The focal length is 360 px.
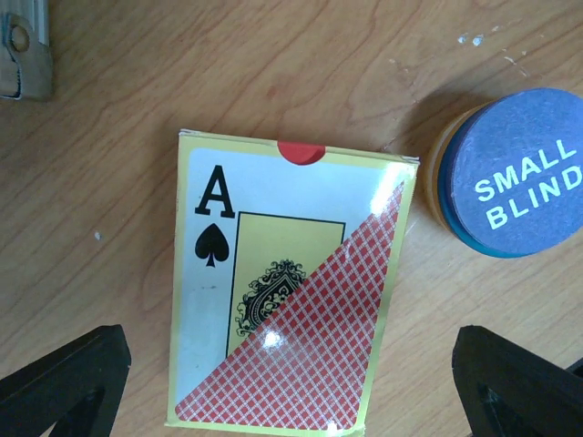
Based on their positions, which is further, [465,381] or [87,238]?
[87,238]

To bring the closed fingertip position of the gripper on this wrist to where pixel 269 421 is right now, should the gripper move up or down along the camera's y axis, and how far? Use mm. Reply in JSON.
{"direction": "down", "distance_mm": 29}

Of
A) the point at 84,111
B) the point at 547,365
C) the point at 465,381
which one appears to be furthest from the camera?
the point at 84,111

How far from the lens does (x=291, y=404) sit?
0.112 m

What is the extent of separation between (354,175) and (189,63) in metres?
0.061

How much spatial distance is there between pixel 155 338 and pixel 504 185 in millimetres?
124

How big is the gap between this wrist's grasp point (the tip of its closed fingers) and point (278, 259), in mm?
24

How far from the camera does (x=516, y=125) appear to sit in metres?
0.097

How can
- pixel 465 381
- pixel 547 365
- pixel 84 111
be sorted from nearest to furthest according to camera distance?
pixel 547 365 < pixel 465 381 < pixel 84 111

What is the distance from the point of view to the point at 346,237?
0.100m

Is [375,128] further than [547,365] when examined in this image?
Yes

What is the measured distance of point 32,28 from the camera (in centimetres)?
9.4

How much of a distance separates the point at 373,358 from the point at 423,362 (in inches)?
1.45

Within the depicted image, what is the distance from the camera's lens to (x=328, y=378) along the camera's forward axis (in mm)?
110

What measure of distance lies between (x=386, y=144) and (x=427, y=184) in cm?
1.8

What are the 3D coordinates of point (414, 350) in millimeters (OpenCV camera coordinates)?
(48, 49, 134)

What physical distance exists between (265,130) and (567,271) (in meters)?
0.121

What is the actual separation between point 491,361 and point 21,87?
0.434 feet

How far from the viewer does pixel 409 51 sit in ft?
0.362

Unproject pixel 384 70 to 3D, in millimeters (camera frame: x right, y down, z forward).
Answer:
(30, -47, 111)

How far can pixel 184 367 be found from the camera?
10.7cm

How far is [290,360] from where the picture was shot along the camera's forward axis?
0.354 ft

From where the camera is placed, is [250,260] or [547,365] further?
[250,260]

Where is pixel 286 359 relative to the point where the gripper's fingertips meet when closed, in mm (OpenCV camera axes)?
(-1, 8, 13)

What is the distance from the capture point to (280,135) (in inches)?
4.49

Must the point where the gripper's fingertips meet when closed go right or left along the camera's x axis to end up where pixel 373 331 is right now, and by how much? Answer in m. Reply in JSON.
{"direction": "right", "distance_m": 0.025}

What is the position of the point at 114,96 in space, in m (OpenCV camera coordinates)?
(-0.053, -0.038, 0.109)
